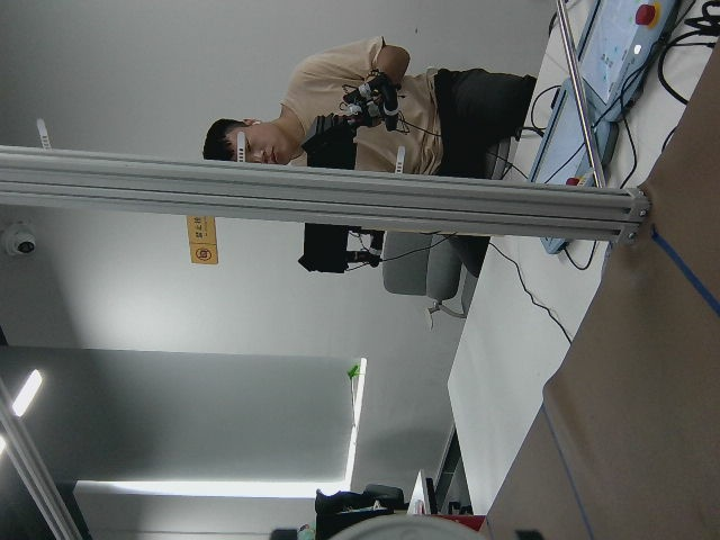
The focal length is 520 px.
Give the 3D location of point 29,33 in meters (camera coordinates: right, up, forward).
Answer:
(-1.459, 1.035, 2.275)

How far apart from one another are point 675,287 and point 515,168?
2.287ft

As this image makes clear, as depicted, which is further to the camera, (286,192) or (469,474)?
(469,474)

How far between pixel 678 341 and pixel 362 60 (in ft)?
4.27

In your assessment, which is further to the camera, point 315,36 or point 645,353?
point 315,36

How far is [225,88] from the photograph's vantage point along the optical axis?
243.7 centimetres

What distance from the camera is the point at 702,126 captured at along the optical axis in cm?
55.7

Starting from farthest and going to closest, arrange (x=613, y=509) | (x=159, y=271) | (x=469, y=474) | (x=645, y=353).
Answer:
1. (x=159, y=271)
2. (x=469, y=474)
3. (x=613, y=509)
4. (x=645, y=353)

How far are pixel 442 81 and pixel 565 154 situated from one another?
732 mm

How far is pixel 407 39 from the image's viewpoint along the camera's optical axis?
2.34 m

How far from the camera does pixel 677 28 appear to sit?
2.442ft

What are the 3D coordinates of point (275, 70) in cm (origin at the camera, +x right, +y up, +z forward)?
(-39.8, 91.3, 239.8)

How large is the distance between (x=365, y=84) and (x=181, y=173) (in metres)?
0.80

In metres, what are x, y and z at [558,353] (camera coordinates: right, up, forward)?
(0.409, -0.177, 1.078)

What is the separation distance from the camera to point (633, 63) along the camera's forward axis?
80.3 centimetres

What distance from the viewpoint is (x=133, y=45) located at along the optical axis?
2316 mm

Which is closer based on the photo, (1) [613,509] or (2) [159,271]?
(1) [613,509]

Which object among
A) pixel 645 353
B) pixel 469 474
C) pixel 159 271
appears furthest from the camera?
pixel 159 271

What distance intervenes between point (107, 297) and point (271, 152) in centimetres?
206.9

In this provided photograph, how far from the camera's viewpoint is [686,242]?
572 millimetres

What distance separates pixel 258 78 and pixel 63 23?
2.804 ft

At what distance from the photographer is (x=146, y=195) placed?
59.2cm

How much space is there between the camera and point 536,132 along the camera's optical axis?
1.18m
